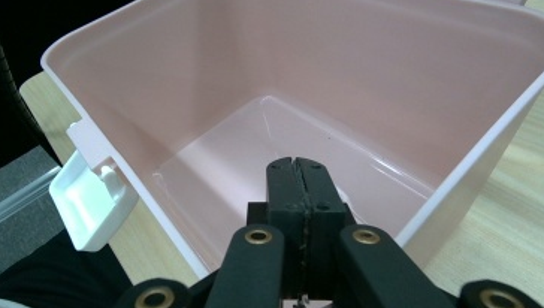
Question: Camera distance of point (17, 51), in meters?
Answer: 0.84 meters

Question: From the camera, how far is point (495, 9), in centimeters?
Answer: 14 centimeters

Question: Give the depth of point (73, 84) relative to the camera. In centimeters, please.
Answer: 20 centimeters

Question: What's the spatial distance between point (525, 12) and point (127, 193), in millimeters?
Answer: 172 millimeters

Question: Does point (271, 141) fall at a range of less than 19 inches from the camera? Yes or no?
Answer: Yes

